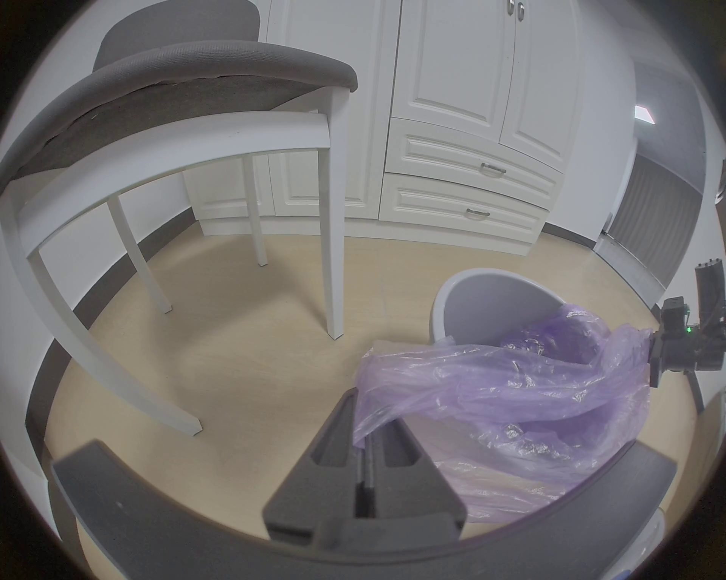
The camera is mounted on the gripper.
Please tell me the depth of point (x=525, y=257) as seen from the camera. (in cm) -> 82.3 cm
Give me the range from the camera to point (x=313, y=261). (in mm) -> 632 mm
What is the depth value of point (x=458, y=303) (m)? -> 0.209 m
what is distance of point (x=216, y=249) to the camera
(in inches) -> 25.9 in
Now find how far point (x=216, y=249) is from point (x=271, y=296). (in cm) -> 41.8 cm
